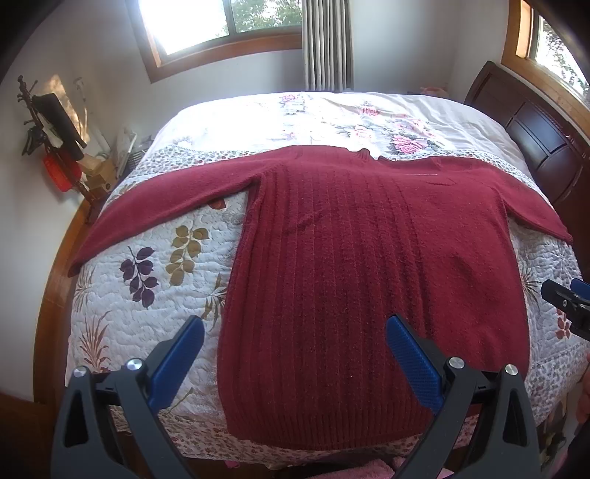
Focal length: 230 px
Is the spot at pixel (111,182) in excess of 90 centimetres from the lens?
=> Yes
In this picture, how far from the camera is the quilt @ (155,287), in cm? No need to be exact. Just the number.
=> 26
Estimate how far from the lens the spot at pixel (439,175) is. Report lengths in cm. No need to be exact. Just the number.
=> 34
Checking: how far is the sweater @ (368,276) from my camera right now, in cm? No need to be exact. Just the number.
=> 24
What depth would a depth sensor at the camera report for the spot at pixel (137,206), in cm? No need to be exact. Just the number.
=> 31
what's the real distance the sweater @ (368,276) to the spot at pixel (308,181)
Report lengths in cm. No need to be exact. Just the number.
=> 18
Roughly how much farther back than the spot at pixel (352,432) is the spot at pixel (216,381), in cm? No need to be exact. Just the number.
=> 5
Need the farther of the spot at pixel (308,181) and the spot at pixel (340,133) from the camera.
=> spot at pixel (340,133)
